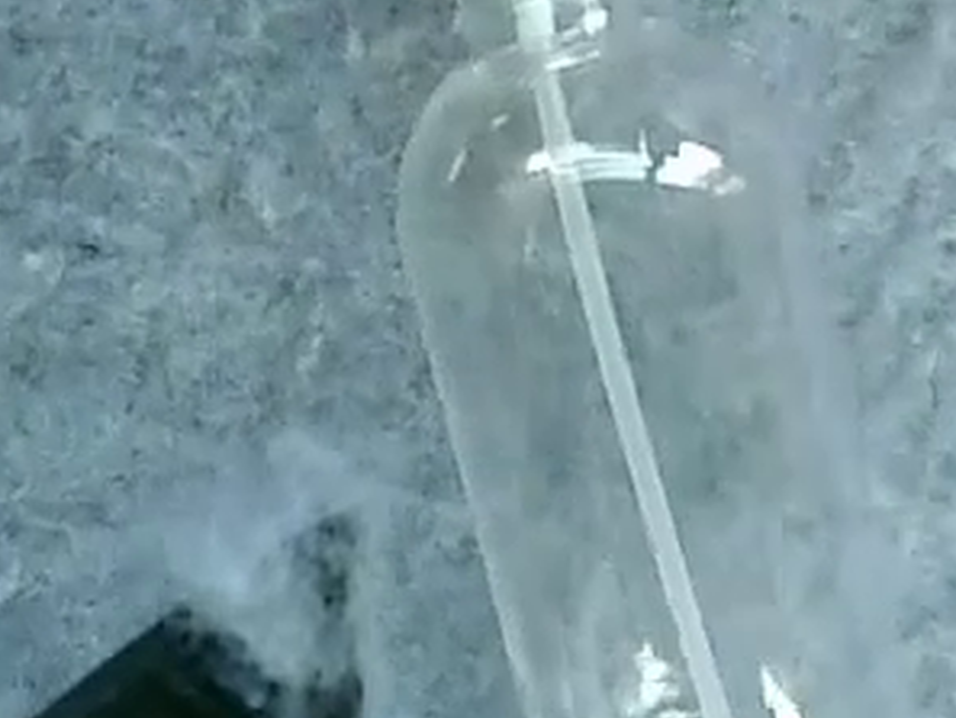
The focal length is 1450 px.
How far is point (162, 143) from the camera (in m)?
0.16
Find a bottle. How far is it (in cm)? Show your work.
Position in the image: (619, 301)
Opposite edges: (419, 313), (802, 228)
Span in pixels = √((802 − 419)² + (313 − 228)²) = 392 px
Actual span ≈ 4.7 cm
Distance = focal length × actual span ÷ span in pixels = 1450 × 4.7 ÷ 392 = 17.4 cm
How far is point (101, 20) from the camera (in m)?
0.16
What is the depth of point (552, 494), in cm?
17.6
